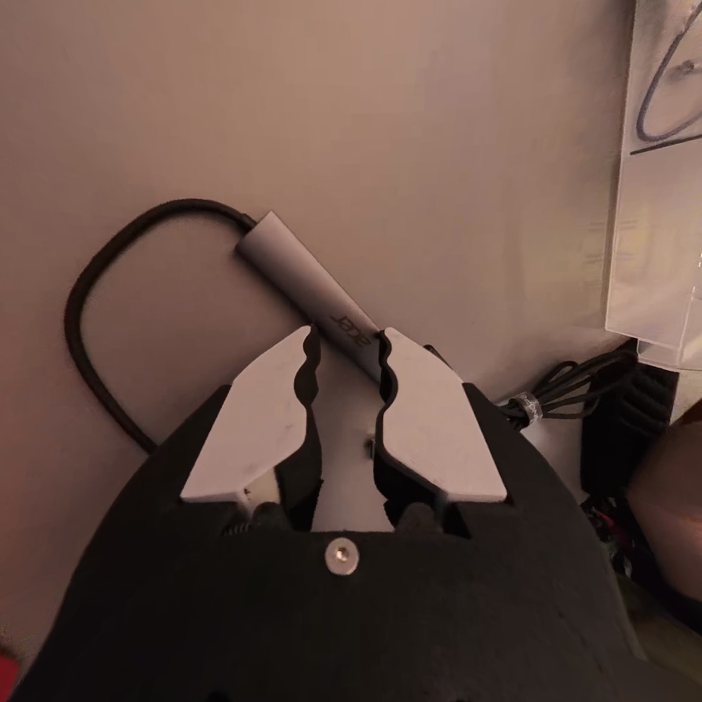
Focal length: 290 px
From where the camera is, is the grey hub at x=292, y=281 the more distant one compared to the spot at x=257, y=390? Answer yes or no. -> yes
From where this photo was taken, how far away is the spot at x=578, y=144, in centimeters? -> approx. 18.5 centimeters
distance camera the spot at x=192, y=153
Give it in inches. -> approx. 4.2 inches
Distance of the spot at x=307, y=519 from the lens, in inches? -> approx. 6.9 inches
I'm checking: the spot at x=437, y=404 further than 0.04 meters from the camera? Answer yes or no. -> yes
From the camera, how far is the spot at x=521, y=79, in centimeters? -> approx. 15.6 centimeters
